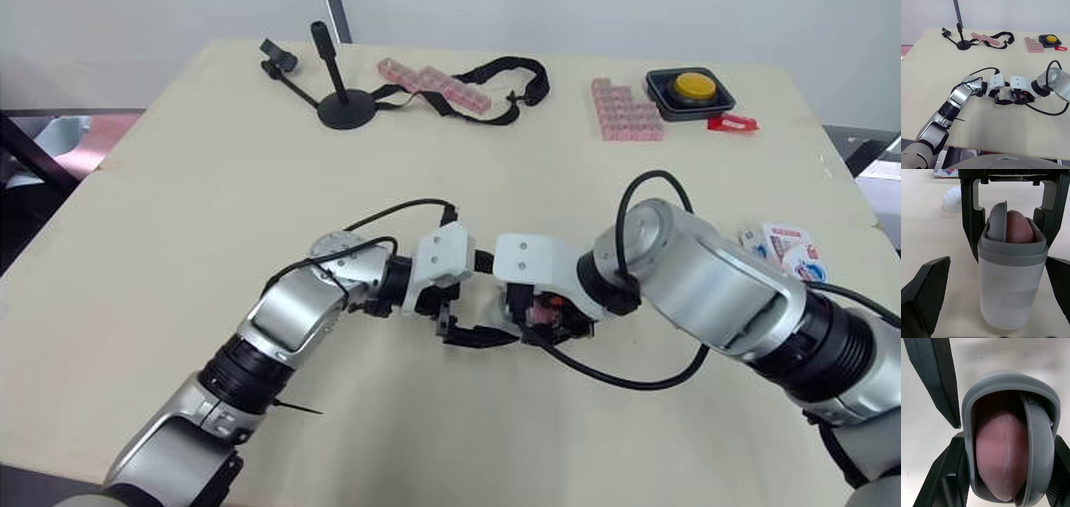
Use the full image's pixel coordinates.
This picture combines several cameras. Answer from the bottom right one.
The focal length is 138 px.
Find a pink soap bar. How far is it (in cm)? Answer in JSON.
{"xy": [1002, 458], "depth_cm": 5.5}
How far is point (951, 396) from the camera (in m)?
0.068
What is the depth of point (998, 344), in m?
0.131
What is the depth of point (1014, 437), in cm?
5.5
